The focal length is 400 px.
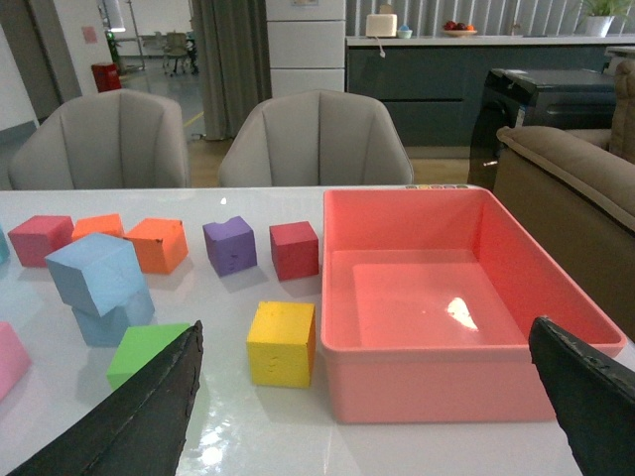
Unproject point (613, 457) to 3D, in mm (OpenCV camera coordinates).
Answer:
(56, 41, 75)

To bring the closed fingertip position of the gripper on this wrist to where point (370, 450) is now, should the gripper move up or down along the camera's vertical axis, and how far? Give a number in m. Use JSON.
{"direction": "down", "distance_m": 0.163}

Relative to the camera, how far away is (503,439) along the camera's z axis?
0.354 metres

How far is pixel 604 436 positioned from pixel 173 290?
54.8 centimetres

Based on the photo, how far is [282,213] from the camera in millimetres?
766

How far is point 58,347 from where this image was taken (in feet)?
1.514

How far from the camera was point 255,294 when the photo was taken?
0.548 meters

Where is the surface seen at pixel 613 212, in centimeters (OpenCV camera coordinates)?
(77.9, -8.0, 103.2)

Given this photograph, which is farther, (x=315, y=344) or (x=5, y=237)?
(x=5, y=237)

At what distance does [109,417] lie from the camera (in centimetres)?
6.9

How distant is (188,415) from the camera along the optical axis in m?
0.090

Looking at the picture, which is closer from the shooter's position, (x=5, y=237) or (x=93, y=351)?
(x=93, y=351)

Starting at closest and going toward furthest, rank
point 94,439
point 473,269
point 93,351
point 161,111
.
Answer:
1. point 94,439
2. point 93,351
3. point 473,269
4. point 161,111

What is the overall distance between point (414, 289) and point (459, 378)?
0.224 meters

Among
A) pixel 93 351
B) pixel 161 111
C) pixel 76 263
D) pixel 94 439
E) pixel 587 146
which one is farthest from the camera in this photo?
pixel 587 146

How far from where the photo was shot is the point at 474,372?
0.320 meters

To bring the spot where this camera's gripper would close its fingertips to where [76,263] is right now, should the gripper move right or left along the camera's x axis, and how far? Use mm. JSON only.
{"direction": "left", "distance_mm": 246}

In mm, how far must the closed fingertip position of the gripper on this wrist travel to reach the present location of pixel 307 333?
289

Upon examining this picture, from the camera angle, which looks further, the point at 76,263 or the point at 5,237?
the point at 5,237

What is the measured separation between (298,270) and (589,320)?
1.143 feet

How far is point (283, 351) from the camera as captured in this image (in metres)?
0.378

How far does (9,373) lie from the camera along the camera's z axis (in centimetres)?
40.2

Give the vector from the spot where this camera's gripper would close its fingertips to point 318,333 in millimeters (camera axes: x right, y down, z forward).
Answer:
(-7, 82, 356)

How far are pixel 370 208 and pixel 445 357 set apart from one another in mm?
321

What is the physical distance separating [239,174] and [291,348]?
677 millimetres

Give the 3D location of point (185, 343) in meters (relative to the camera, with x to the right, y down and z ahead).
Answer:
(-0.030, 0.023, 0.089)
